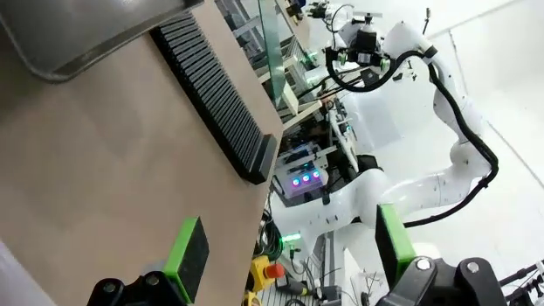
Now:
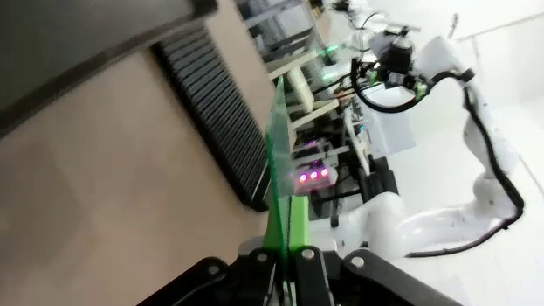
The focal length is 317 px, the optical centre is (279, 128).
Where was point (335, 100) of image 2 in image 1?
[319, 101]
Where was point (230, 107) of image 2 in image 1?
[225, 94]
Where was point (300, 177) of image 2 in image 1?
[293, 182]
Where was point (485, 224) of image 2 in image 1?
[465, 186]
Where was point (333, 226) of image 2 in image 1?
[325, 203]
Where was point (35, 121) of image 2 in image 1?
[75, 94]
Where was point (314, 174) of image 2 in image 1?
[306, 177]
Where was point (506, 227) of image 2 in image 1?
[485, 186]
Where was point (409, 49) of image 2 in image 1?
[375, 33]
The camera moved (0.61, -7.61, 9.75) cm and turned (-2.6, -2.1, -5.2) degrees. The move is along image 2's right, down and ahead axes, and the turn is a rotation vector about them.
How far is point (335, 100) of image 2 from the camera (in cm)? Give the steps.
Same point in image 1: (319, 101)
Lens distortion: small
Without the rotation = (319, 101) rotated by (2.6, 2.1, 5.2) degrees = (334, 91)
Shift in y = 91 − 100 = -9 px, too small to triangulate
Depth ≈ 218.4 cm
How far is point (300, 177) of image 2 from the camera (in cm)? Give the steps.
Same point in image 1: (293, 182)
Lens distortion: small
Without the rotation = (293, 182) rotated by (2.6, 2.1, 5.2) degrees = (300, 169)
Shift in y = 169 − 177 = -8 px, too small to triangulate
Depth ≈ 295.9 cm
